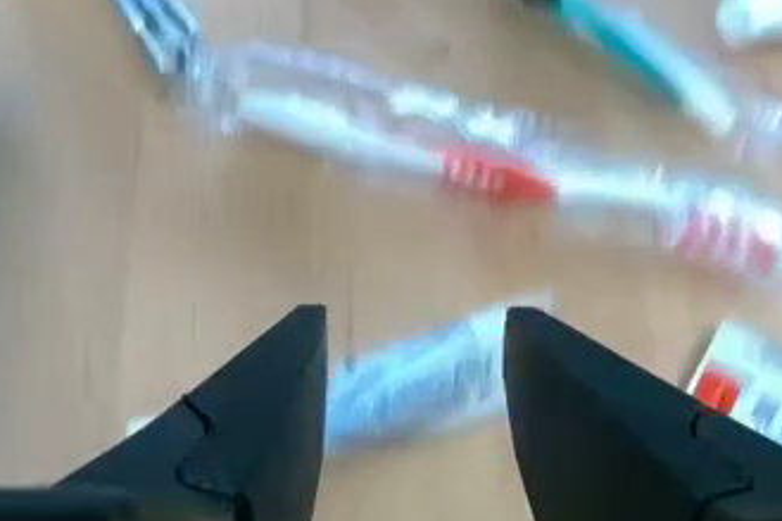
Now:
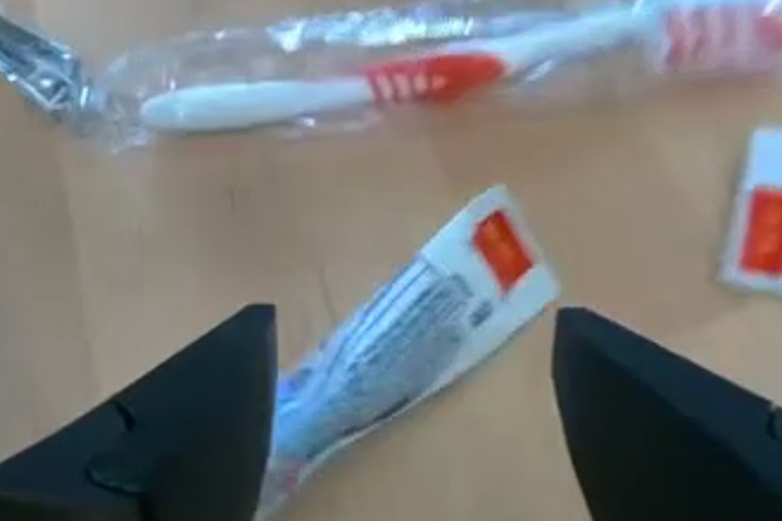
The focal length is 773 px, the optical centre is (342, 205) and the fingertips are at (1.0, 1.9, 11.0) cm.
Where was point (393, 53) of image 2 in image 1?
[474, 149]
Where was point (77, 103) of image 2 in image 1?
[189, 75]
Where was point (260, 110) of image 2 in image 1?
[343, 145]
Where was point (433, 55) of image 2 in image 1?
[505, 165]
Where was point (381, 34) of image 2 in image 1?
[469, 127]
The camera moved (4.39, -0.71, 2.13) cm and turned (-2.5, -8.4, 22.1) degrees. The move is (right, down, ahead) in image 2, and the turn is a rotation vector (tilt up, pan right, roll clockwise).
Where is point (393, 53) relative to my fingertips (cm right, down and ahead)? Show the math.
Match in image 1: (474, 149)
Lens distortion: small
Without the rotation = (474, 149) rotated by (2.5, 8.4, -22.1) degrees = (554, 44)
Shift in x = 554 - 393 = 161 px
Pixels from centre = 554 - 342 = 212 px
Depth = (focal length * move right - pixels from centre * move ahead) / shift = (773 * 4.39 - 212 * 2.13) / 161 = (3393.47 - 451.56) / 161 = 2941.91 / 161 = 18.3 cm
Right of the camera = (x - centre x) * depth / focal length = (393 - 342) * 18.3 / 773 = 1.2 cm
Down from the camera = (y - centre y) * depth / focal length = (53 - 205) * 18.3 / 773 = -3.6 cm
From the fingertips = (right, down, depth) - fingertips = (1.2, -3.6, 18.3) - (1.0, 1.9, 11.0) = (0.2, -5.5, 7.3) cm
If I closed now, would that point be between the fingertips? no
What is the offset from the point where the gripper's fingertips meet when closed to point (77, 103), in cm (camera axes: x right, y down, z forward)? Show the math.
Match in image 1: (189, 75)
Lens distortion: small
Without the rotation = (189, 75) rotated by (2.5, 8.4, -22.1) degrees = (258, 89)
Shift in x = 258 - 77 = 181 px
Pixels from centre = 258 - 342 = -84 px
Depth = (focal length * move right - pixels from centre * move ahead) / shift = (773 * 4.39 - (-84) * 2.13) / 181 = (3393.47 - (-178.92)) / 181 = 3572.39 / 181 = 19.7 cm
Right of the camera = (x - centre x) * depth / focal length = (77 - 342) * 19.7 / 773 = -6.8 cm
Down from the camera = (y - centre y) * depth / focal length = (103 - 205) * 19.7 / 773 = -2.6 cm
From the fingertips = (right, down, depth) - fingertips = (-6.8, -2.6, 19.7) - (1.0, 1.9, 11.0) = (-7.8, -4.5, 8.7) cm
If I closed now, would that point be between the fingertips? no
